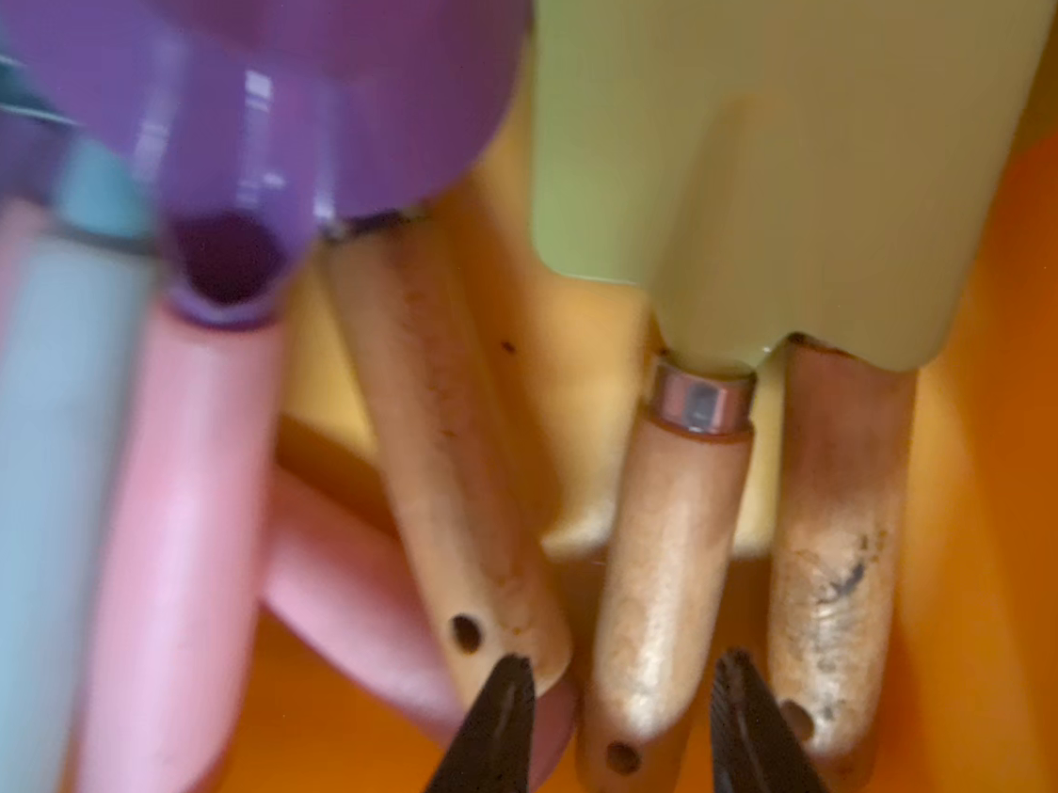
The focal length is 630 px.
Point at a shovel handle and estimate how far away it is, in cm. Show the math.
Location: (659, 560)
Edges: (605, 582), (719, 603)
Size in the image = √((719 − 605)² + (603 − 582)²) = 116 px
Physical size ≈ 2.2 cm
Distance = focal length × physical size ÷ size in the image = 630 × 2.2 ÷ 116 = 11.9 cm
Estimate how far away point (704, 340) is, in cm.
10.7
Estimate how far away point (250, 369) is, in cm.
9.0
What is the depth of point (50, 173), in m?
0.10
